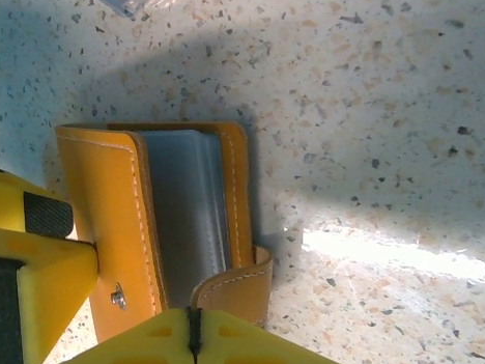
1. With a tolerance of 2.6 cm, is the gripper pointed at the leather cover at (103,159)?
no
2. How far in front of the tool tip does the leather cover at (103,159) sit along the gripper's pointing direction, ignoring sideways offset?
About 5 cm along the axis.
